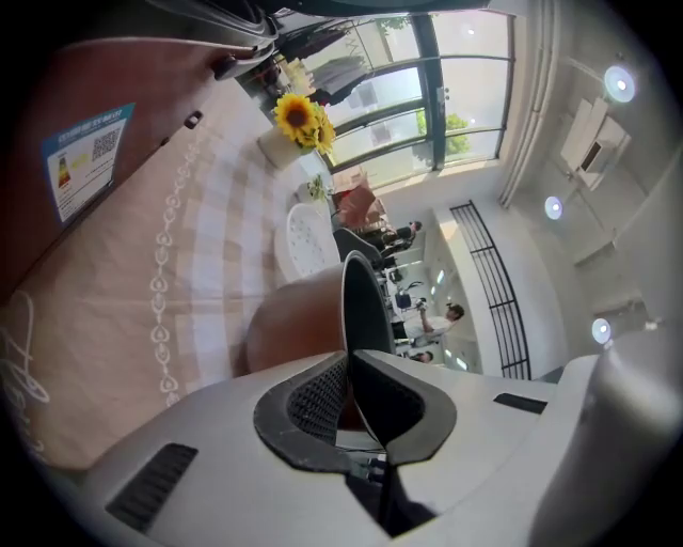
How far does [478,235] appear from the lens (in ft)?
12.085

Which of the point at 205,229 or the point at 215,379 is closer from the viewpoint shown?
the point at 215,379

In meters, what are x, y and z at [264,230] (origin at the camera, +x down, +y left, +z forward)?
(-0.077, 0.151, 0.270)

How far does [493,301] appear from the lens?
3.086 metres

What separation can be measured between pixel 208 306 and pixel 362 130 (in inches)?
145.05

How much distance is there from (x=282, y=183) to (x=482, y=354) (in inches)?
180.41

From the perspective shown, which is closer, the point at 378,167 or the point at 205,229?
the point at 205,229

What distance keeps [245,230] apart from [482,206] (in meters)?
5.890

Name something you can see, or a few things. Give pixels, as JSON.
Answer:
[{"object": "pot", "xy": [304, 321]}]

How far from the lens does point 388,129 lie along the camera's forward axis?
252.4cm

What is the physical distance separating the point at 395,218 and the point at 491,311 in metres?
3.619

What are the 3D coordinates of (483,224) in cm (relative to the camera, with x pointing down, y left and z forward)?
(-133.7, -383.1, 365.4)

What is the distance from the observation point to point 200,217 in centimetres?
16.0

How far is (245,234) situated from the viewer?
231 mm

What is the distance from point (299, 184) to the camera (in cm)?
42.6

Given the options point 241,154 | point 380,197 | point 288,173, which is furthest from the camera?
point 380,197

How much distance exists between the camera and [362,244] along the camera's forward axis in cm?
99.9

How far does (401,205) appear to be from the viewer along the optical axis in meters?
4.181
